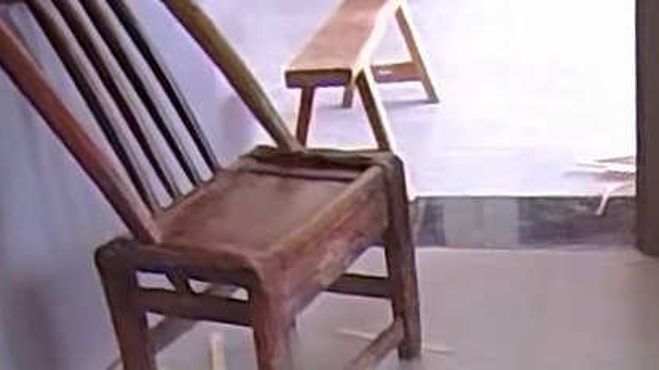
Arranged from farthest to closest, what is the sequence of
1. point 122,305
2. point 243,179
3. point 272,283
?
point 243,179 > point 122,305 > point 272,283

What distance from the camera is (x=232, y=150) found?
5.421 feet

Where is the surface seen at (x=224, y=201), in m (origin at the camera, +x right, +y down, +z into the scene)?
(-0.144, 0.023, 1.426)

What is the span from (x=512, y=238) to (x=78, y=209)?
43.71 inches

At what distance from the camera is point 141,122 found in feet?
4.882

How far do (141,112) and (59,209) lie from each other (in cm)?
18.7

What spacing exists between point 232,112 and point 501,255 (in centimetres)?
62.9

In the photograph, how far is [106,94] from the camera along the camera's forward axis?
1.460 m

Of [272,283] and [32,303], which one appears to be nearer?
[272,283]

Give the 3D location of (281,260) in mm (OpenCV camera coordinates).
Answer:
(-58, 92, 1257)

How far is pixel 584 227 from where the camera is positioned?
213.3 centimetres

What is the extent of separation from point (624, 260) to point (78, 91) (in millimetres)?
1002

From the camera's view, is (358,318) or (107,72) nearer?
(107,72)

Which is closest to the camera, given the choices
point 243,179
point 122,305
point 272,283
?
point 272,283

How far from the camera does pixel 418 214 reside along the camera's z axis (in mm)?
2331

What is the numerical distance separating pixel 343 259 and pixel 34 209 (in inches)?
16.84

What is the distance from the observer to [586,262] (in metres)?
1.903

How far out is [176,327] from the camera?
144.7 cm

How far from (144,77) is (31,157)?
0.684 ft

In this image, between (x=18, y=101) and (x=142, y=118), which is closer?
(x=18, y=101)

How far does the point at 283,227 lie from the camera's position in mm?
1361

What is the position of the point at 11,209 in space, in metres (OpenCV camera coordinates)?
(-0.438, 0.035, 1.443)

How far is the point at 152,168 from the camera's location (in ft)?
4.893
